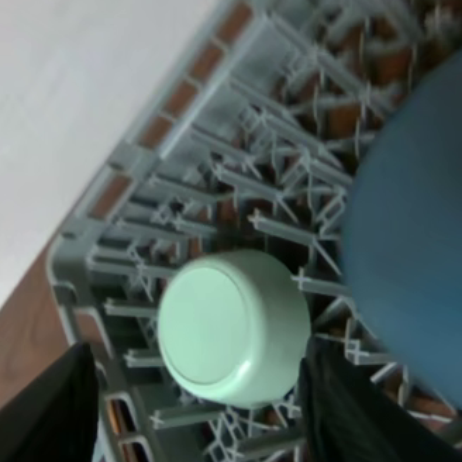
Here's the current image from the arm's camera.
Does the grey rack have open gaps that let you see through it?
Yes, the rack has open gaps that show the brown surface beneath.
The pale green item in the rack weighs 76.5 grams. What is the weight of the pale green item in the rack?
76.5 grams
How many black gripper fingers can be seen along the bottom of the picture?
Two black gripper fingers can be seen.
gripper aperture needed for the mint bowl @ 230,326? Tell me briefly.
The estimated width of the mint bowl @ 230,326 is 0.113 m.
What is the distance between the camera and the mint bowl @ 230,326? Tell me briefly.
From the viewpoint of this photo, the mint bowl @ 230,326 is 0.305 m away.
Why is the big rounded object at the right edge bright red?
It isn't red; the big rounded object at the right edge is dark blue.
